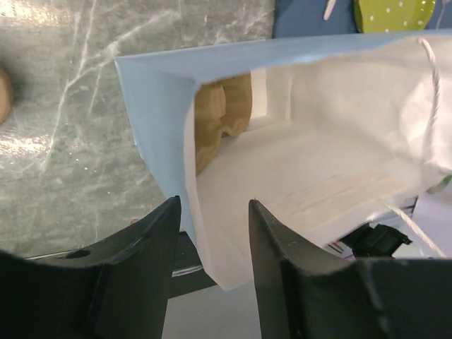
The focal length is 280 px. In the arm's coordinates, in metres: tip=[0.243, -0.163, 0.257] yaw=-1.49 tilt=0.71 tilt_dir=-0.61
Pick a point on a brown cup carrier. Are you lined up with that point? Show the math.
Brown cup carrier: pixel (223, 102)
Where the gripper would land if lowered straight down: (130, 125)
Offset right in the image ≈ 0.090 m
Offset up in the image ≈ 0.033 m
Image right, in the arm's axes = (cos(yaw), sin(yaw)) = (cos(-1.49), sin(-1.49)) = (0.081, -0.997)
Image up, in the arm's axes = (-sin(yaw), cos(yaw)) = (0.997, 0.081)
Move = offset right * image right + offset up * image up = 0.090 * (0.081, -0.997) + 0.033 * (0.997, 0.081) = (0.040, -0.087) m
New position = tip + move = (0.243, -0.163) + (0.040, -0.087) = (0.283, -0.250) m
Length of the move = sqrt(0.040^2 + (-0.087)^2) = 0.096 m
Lined up (within 0.02 m)? 0.096 >= 0.02, so no
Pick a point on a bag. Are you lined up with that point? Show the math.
Bag: pixel (347, 134)
Where the gripper would land if lowered straight down: (130, 125)
Offset right in the image ≈ 0.201 m
Offset up in the image ≈ 0.002 m
Image right, in the arm's axes = (cos(yaw), sin(yaw)) = (cos(-1.49), sin(-1.49)) = (0.081, -0.997)
Image up, in the arm's axes = (-sin(yaw), cos(yaw)) = (0.997, 0.081)
Move = offset right * image right + offset up * image up = 0.201 * (0.081, -0.997) + 0.002 * (0.997, 0.081) = (0.018, -0.200) m
New position = tip + move = (0.243, -0.163) + (0.018, -0.200) = (0.261, -0.363) m
Length of the move = sqrt(0.018^2 + (-0.200)^2) = 0.201 m
Lined up (within 0.02 m)? 0.201 >= 0.02, so no
